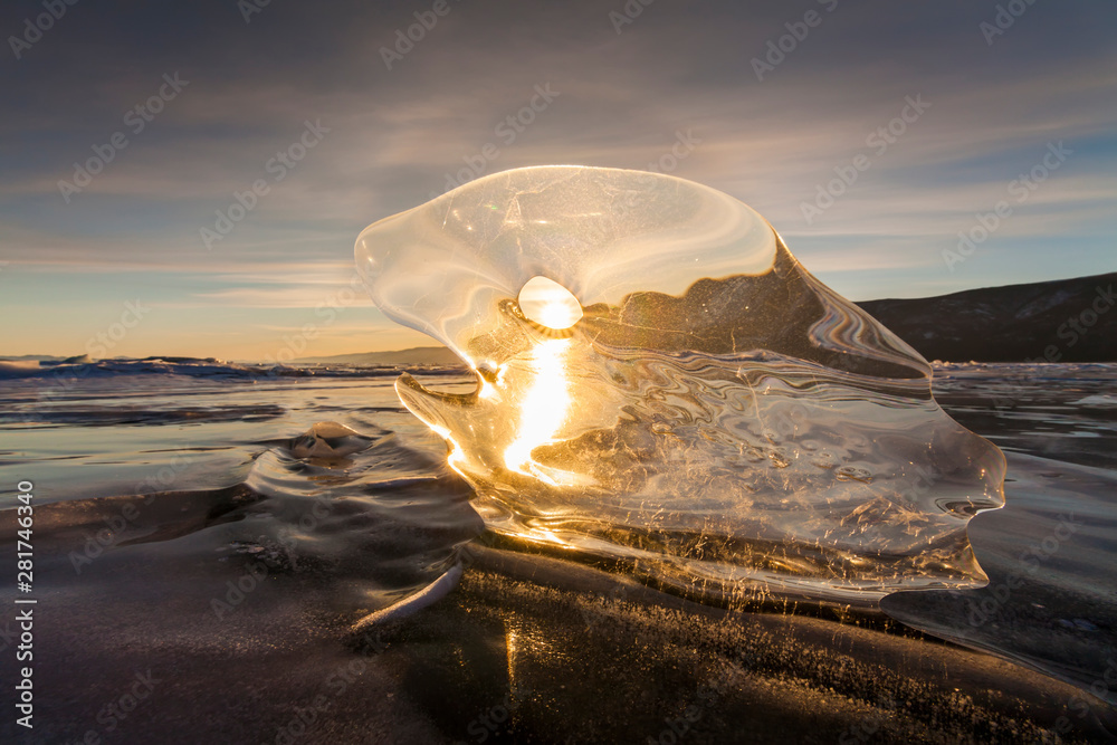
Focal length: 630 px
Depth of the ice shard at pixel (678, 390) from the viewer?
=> 44.8 centimeters
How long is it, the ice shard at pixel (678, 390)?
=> 48.0 centimeters
